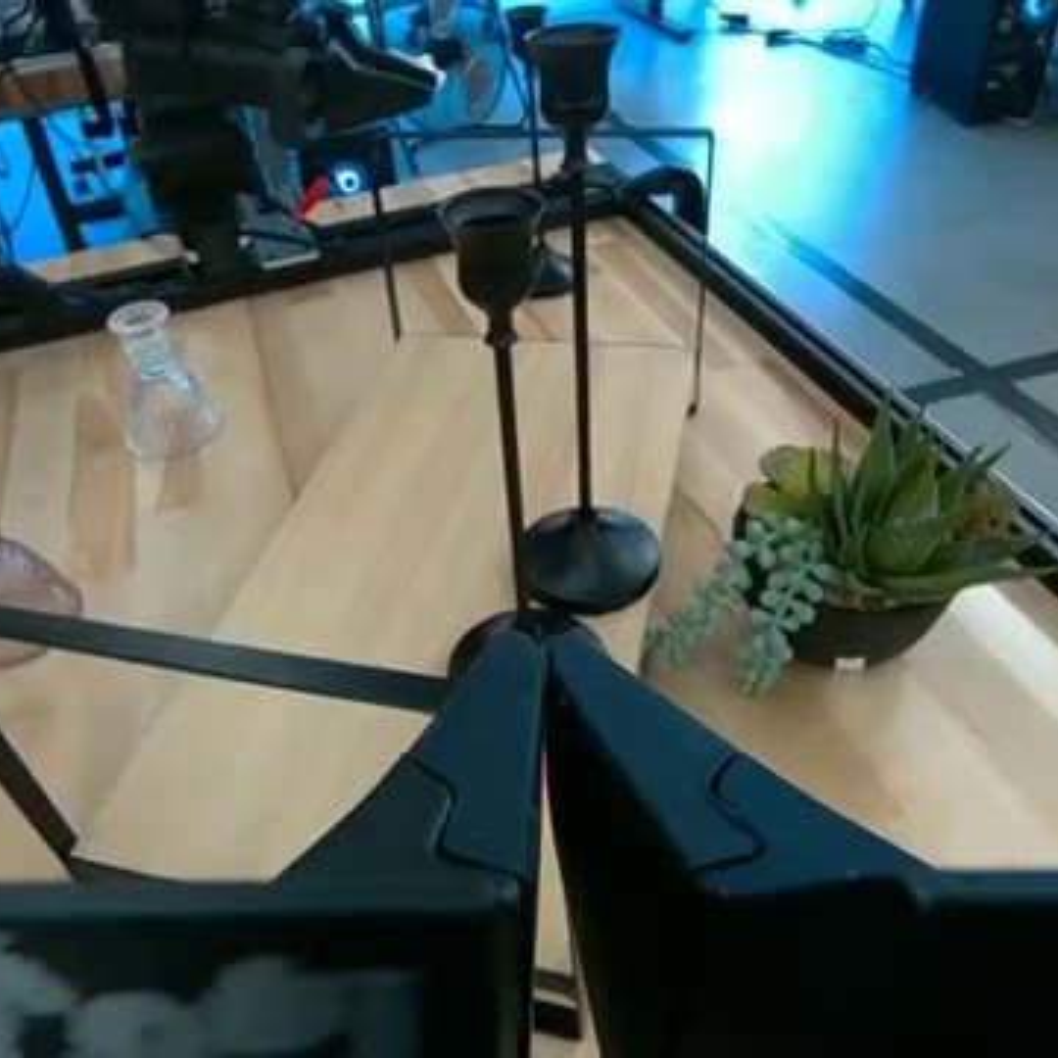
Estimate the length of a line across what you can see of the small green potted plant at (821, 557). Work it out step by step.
Physical span ≈ 14.6 cm
Edges: (683, 605), (1008, 494)
Apparent span = √((1008 − 683)² + (605 − 494)²) = 343 px
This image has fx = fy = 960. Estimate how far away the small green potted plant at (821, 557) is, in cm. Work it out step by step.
Distance from the camera = focal length × physical span / apparent span = 960 × 14.6 / 343 = 40.9 cm
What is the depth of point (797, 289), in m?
2.465
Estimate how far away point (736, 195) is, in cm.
294.1
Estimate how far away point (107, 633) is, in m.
0.255
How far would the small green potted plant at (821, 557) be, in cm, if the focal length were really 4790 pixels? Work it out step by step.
Distance from the camera = focal length × physical span / apparent span = 4790 × 14.6 / 343 = 203.9 cm
